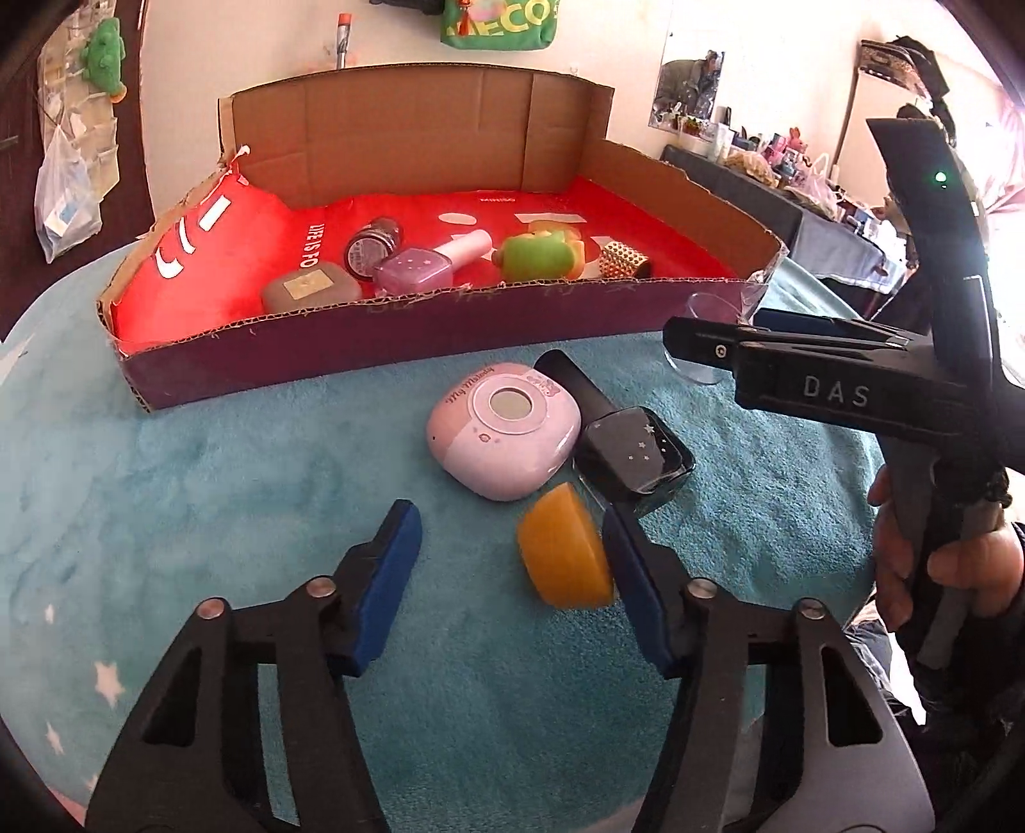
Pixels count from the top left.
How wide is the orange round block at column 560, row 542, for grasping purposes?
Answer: 2.2 centimetres.
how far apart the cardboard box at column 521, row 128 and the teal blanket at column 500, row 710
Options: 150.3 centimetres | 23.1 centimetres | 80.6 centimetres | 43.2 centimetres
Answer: 43.2 centimetres
